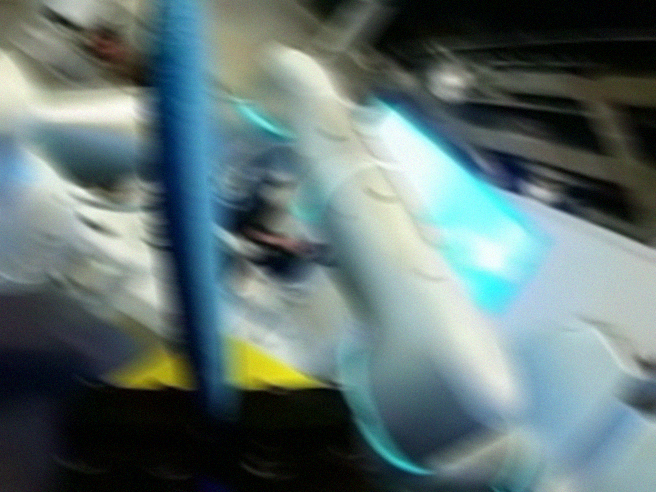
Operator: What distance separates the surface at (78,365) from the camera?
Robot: approx. 0.76 m
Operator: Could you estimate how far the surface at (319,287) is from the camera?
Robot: approx. 4.38 m
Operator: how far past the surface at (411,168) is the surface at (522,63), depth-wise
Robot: approx. 4.38 m
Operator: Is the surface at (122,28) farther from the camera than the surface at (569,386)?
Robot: yes
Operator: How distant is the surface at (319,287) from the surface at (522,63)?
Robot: approx. 4.98 m
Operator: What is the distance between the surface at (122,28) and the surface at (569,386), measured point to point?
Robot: approx. 8.13 m
